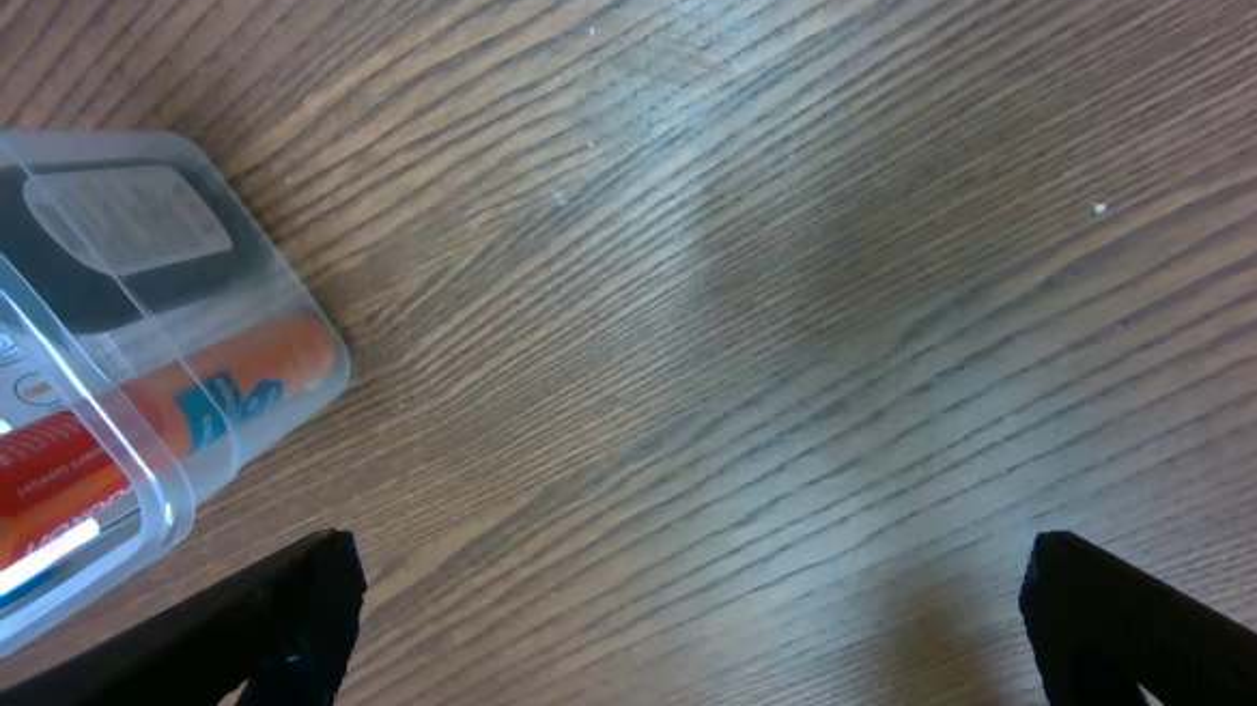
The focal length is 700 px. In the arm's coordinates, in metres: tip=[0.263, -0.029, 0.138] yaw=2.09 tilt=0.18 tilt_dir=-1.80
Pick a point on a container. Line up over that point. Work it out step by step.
Container: at (175, 358)
Where the gripper would land: (742, 287)
Gap right in the picture ~ -0.153 m
Gap up in the picture ~ -0.007 m
Picture right, in the arm's axes = (cos(yaw), sin(yaw)) = (cos(2.09), sin(2.09)) = (-0.496, 0.868)
Picture up, in the arm's axes = (-sin(yaw), cos(yaw)) = (-0.868, -0.496)
Move = gap right * picture right + gap up * picture up = -0.153 * (-0.496, 0.868) + (-0.007) * (-0.868, -0.496) = (0.082, -0.129) m
New position = tip + move = (0.263, -0.029) + (0.082, -0.129) = (0.345, -0.158) m
Length of the move = sqrt(0.082**2 + (-0.129)**2) = 0.153 m
Lined up before the move (within 0.02 m)? 0.153 >= 0.02, so no
